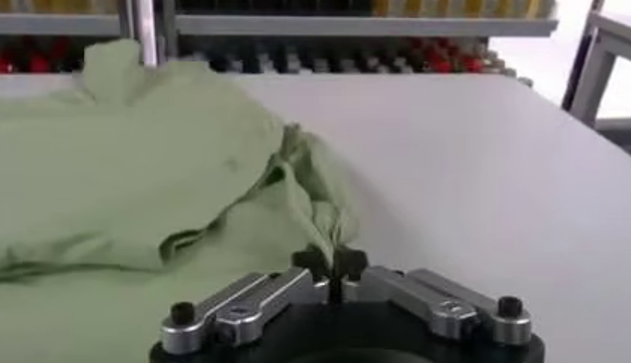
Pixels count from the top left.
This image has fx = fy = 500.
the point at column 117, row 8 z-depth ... 38.3 inches
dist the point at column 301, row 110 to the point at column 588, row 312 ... 11.9 inches
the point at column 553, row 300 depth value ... 11.8 inches
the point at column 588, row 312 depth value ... 11.5 inches
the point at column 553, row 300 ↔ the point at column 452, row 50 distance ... 44.0 inches
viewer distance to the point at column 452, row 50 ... 51.5 inches
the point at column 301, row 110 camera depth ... 19.4 inches
